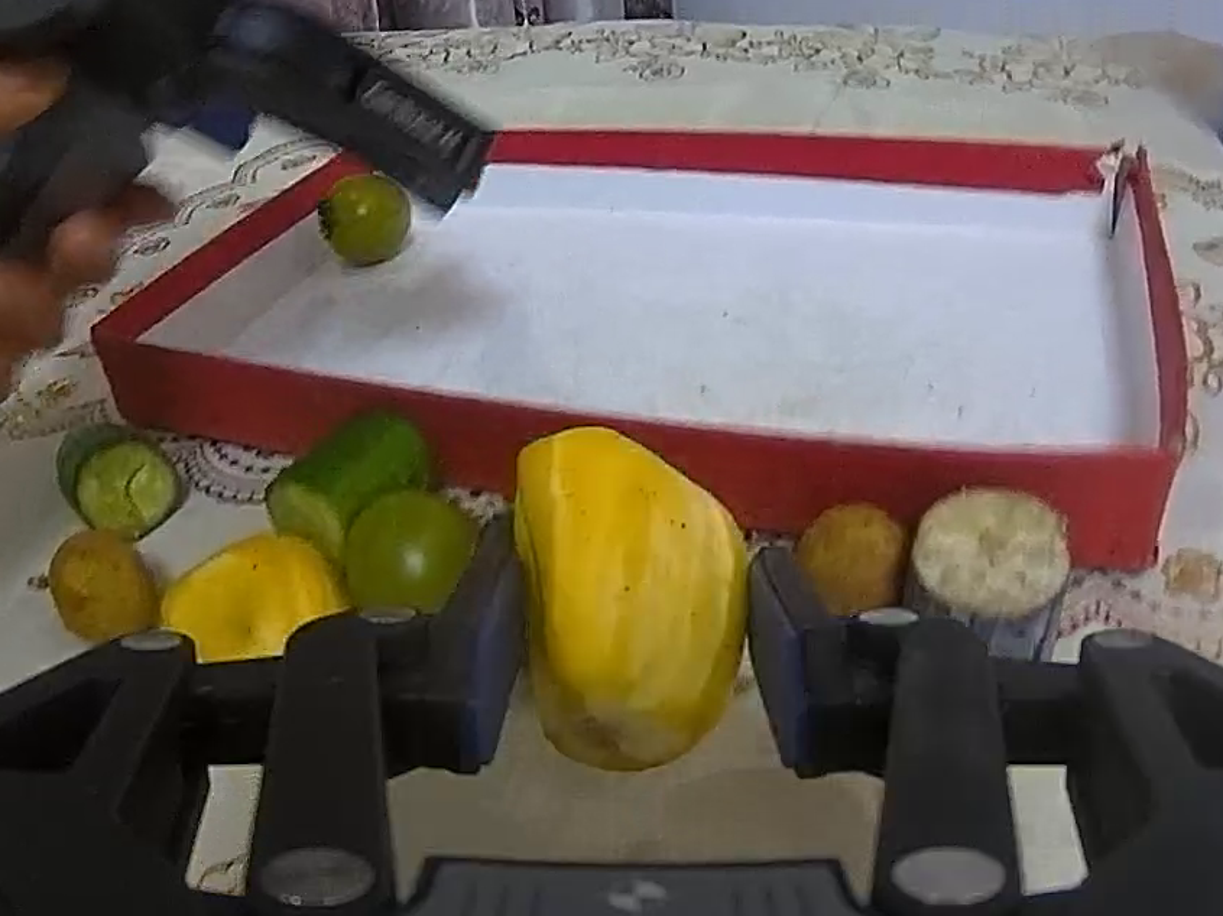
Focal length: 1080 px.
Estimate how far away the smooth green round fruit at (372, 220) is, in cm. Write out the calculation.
Actual size ≈ 3.6 cm
Opposite edges: (320, 220), (409, 220)
Apparent size = 409 − 320 = 89 px
Depth = focal length × actual size / apparent size = 1080 × 3.6 / 89 = 43.7 cm
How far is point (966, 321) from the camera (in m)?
0.342
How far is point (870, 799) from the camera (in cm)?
19.1
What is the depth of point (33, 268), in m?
0.212
